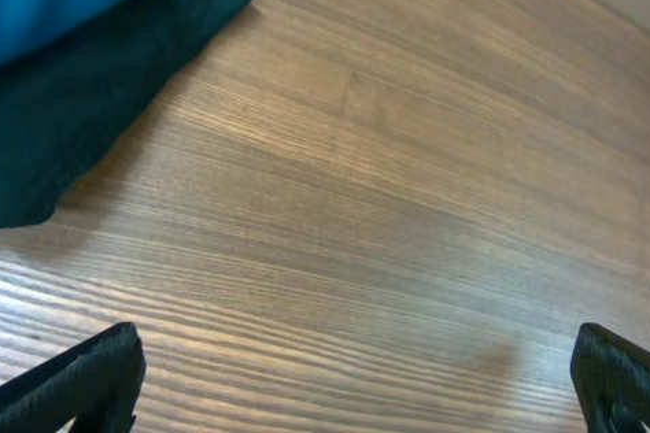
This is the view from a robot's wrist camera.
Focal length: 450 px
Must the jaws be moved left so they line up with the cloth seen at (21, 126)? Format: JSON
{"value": true}
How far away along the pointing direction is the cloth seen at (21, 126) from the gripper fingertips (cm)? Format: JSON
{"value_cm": 13.1}
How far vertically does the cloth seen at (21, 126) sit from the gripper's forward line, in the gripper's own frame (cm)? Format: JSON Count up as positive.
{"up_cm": 0.5}
